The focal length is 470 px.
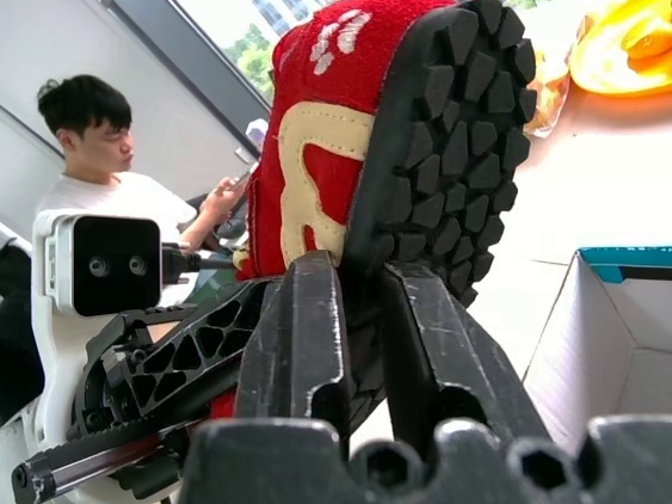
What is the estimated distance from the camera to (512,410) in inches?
2.40

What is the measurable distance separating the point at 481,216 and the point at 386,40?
0.053 meters

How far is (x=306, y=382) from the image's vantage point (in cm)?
6.1

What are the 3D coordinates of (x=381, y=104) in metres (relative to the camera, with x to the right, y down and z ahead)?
(0.010, -0.032, 0.102)

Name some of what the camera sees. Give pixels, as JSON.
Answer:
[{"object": "person", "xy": [90, 157]}]

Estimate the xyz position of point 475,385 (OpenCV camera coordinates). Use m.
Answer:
(0.018, 0.018, 0.063)

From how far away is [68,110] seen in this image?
949 millimetres

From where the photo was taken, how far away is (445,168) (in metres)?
0.110

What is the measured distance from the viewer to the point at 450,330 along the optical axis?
7.1 cm

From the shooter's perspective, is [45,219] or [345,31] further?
[45,219]

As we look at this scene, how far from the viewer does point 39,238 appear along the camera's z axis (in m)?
0.172

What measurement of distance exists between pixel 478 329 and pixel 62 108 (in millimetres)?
1098

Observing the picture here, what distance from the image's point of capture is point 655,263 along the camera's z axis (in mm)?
233

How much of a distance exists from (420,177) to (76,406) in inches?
5.20

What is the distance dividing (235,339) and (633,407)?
0.250 meters

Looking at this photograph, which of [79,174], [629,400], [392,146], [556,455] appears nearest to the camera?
[556,455]

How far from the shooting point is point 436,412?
0.063m

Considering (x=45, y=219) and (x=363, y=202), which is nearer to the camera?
(x=363, y=202)
